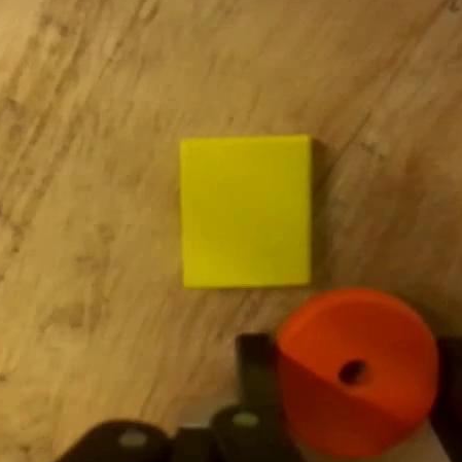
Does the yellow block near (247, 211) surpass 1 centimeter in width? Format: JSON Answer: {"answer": true}
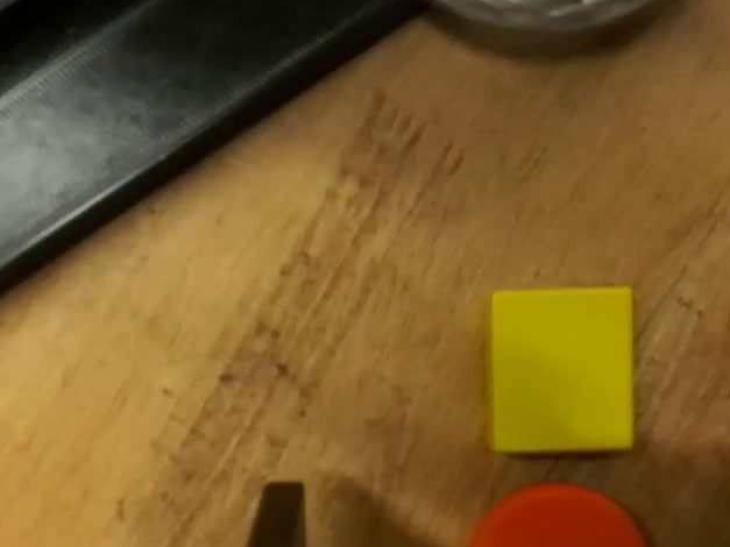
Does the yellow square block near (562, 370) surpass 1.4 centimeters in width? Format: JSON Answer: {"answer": true}
